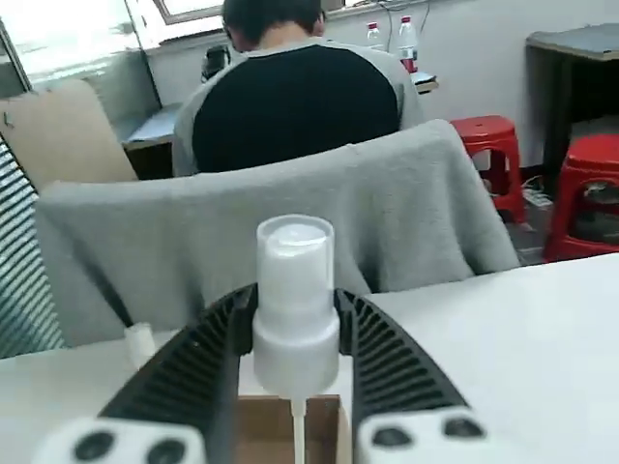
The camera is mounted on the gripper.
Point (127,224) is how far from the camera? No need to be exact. 0.48 m
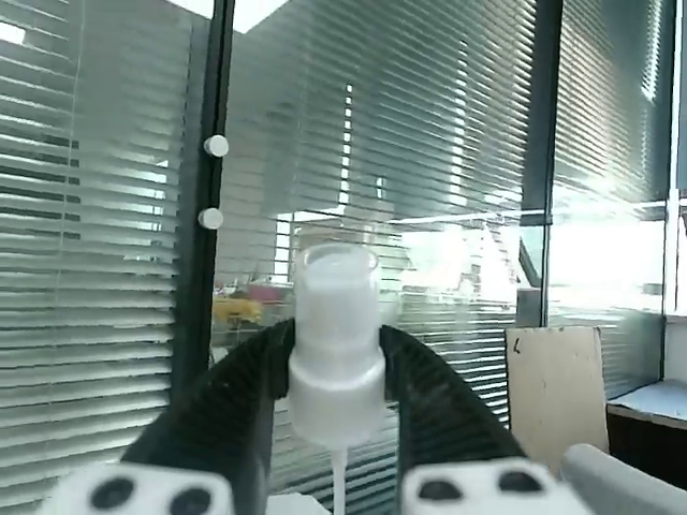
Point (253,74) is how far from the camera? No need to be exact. 0.77 m
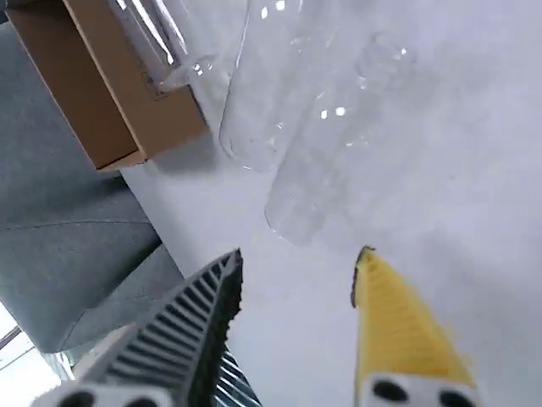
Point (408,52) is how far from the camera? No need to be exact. 0.16 m
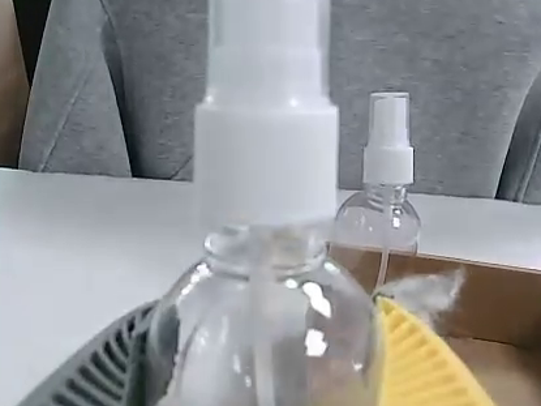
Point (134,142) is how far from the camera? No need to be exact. 0.51 m
